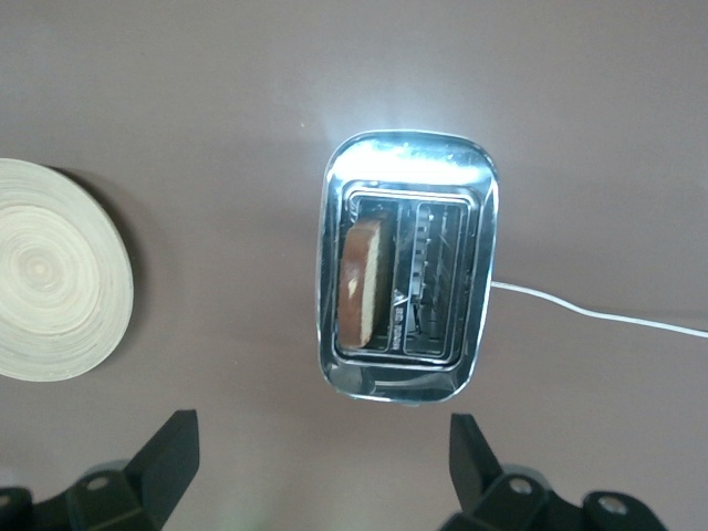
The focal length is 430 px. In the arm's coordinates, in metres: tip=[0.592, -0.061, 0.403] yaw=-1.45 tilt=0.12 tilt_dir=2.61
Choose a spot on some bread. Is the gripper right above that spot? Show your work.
Bread: at (365, 268)
Spot straight below the gripper: (356, 298)
Offset right in the picture ≈ 0.007 m
Offset up in the picture ≈ 0.022 m
Picture right, in the arm's axes = (cos(yaw), sin(yaw)) = (cos(-1.45), sin(-1.45)) = (0.121, -0.993)
Picture up, in the arm's axes = (-sin(yaw), cos(yaw)) = (0.993, 0.121)
Move = offset right × picture right + offset up × picture up = 0.007 × (0.121, -0.993) + 0.022 × (0.993, 0.121) = (0.023, -0.004) m
New position = tip + move = (0.592, -0.061) + (0.023, -0.004) = (0.615, -0.065) m
Distance to move = √(0.023² + (-0.004)²) = 0.023 m
Lined up (within 0.02 m)? 0.023 ≥ 0.02, so no
